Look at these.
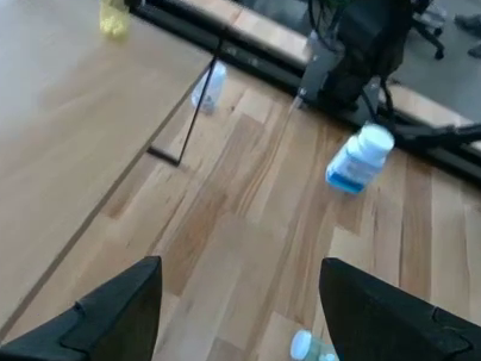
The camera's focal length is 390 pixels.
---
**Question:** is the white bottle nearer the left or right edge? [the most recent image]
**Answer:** right

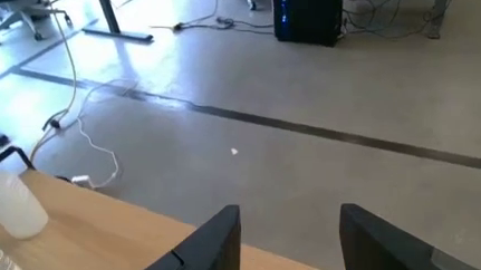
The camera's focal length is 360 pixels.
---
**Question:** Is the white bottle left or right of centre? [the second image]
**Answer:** left

